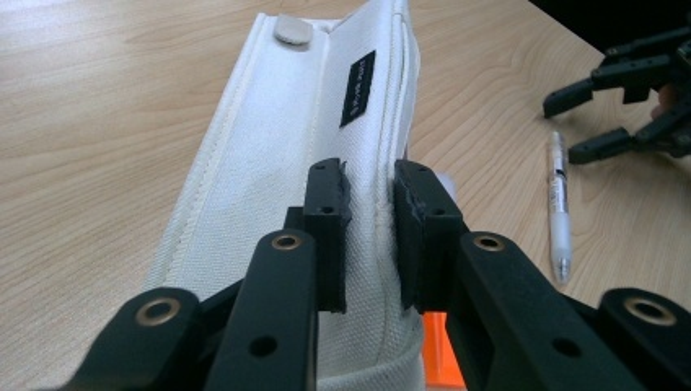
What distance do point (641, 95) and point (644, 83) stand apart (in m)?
0.019

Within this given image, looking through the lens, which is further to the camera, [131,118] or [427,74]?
[427,74]

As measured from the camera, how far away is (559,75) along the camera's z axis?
37.7 centimetres

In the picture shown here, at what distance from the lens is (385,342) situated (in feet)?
0.301

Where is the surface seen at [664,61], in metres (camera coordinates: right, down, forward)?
(0.247, -0.105, 0.273)

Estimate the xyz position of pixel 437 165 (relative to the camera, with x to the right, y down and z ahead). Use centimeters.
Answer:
(6.4, -2.1, 24.5)

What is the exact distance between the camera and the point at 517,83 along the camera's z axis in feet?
1.113

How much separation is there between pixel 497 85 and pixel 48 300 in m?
0.351

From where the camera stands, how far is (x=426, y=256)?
84 millimetres

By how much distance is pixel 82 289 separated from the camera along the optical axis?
0.471ft

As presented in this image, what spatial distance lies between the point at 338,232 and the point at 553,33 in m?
0.485

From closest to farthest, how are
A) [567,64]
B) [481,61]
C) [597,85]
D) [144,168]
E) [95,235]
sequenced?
[95,235] < [144,168] < [597,85] < [481,61] < [567,64]

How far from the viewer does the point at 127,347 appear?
51 mm

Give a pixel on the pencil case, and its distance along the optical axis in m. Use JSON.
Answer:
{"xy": [269, 147], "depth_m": 0.193}

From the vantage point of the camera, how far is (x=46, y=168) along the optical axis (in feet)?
0.541

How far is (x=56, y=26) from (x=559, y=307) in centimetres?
28.5

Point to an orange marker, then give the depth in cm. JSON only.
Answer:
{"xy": [437, 351], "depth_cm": 16.2}

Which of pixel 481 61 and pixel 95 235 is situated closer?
pixel 95 235

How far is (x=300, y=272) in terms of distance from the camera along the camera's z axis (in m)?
0.066
